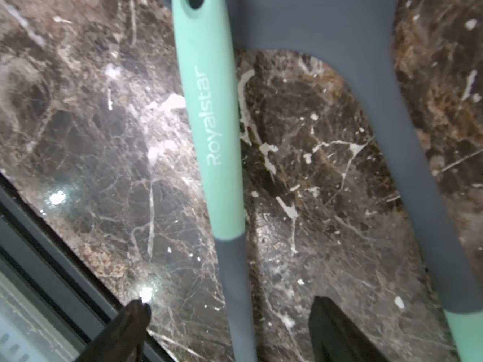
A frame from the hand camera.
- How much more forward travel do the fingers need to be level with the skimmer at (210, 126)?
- In the pointing direction, the distance still to close between the jaws and the skimmer at (210, 126) is 26 mm.
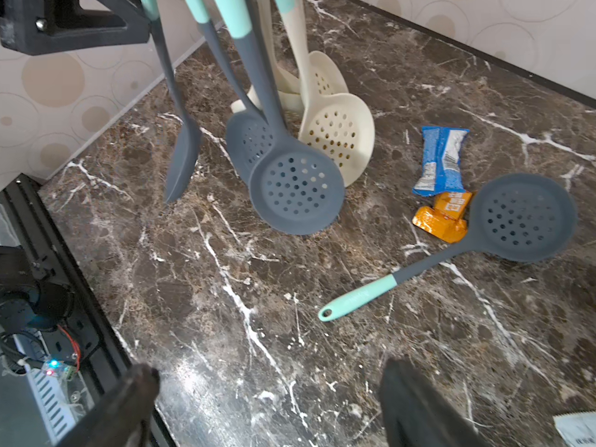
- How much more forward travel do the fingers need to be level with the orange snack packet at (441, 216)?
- In the pointing direction, the distance still to close between the jaws and the orange snack packet at (441, 216) is 306 mm.
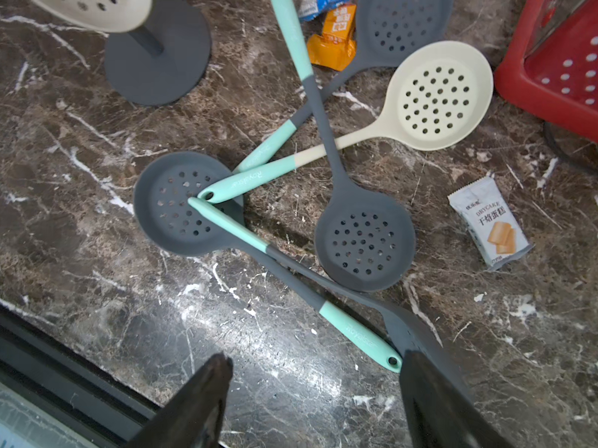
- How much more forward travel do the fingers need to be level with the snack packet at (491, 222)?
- In the pointing direction, the distance still to close between the jaws and the snack packet at (491, 222) is 174 mm.
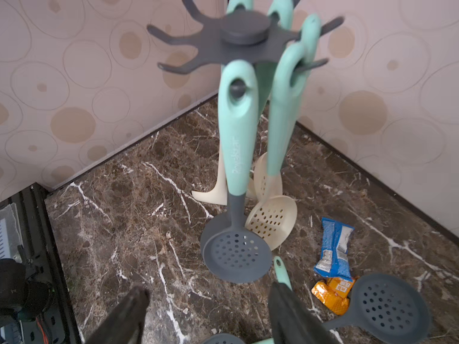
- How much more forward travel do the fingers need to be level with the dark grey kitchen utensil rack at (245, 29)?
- In the pointing direction, the distance still to close between the jaws and the dark grey kitchen utensil rack at (245, 29) is 63 mm.
